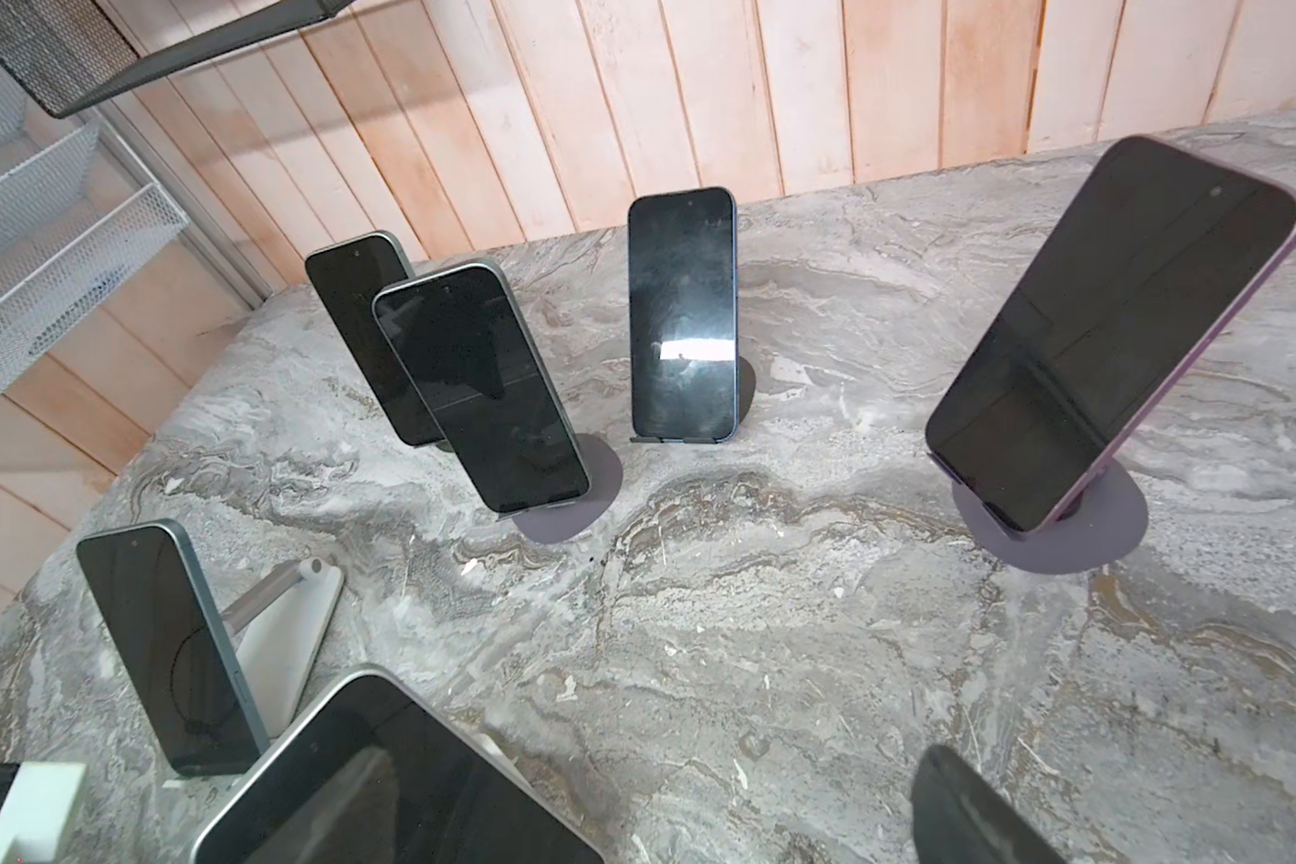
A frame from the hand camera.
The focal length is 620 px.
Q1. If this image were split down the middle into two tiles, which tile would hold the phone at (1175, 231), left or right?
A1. Right

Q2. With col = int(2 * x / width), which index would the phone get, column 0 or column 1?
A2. Column 1

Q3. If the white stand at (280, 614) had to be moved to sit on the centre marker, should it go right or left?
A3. Right

